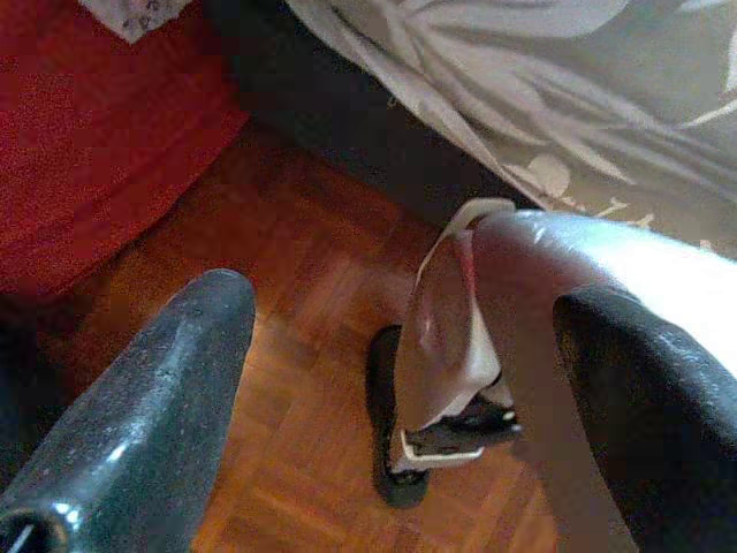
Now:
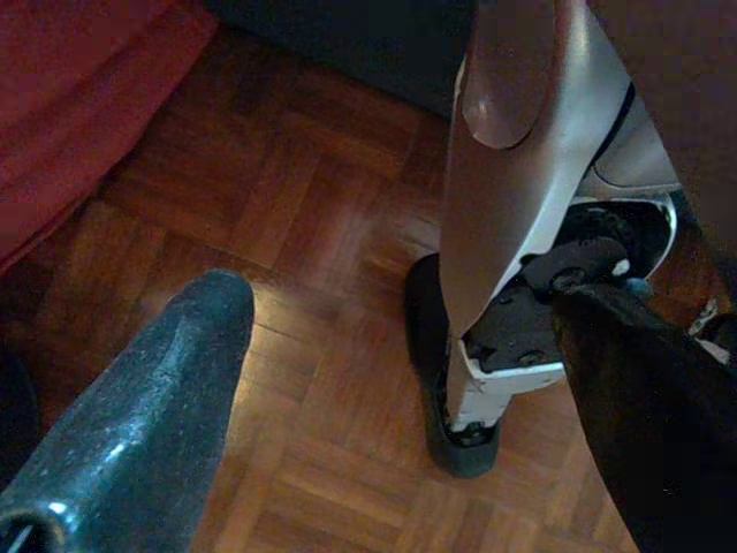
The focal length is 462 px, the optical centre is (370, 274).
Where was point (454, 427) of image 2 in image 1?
[392, 470]
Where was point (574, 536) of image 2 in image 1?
out of view
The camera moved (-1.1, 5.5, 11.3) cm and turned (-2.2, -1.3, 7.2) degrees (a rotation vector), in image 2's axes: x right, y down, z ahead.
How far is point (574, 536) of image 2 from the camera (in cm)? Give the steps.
Same point in image 1: out of view, so can't triangulate
Estimated depth ≈ 49.2 cm
